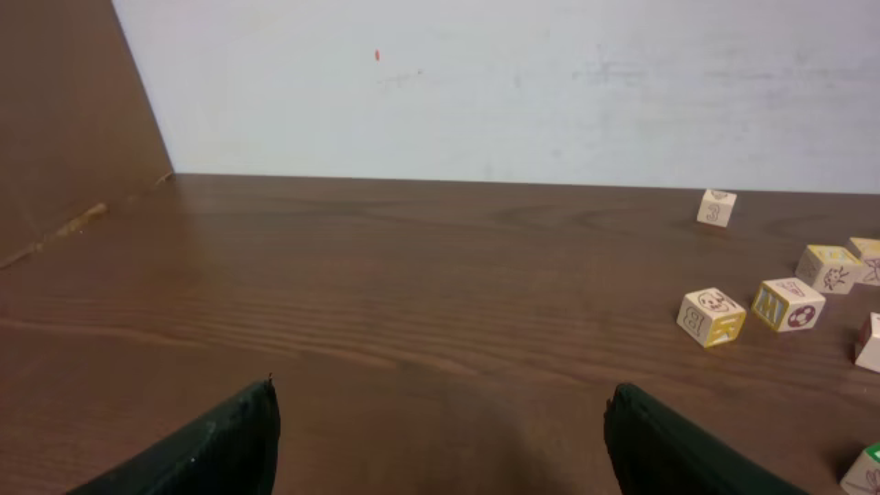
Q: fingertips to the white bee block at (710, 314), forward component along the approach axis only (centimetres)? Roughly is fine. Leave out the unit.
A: 20
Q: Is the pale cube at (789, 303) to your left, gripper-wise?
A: No
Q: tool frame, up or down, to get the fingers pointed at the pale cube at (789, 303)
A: down
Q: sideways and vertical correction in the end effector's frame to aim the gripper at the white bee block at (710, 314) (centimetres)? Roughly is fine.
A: right 19 / down 11
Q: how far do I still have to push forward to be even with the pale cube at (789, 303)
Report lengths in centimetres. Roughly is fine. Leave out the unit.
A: 21
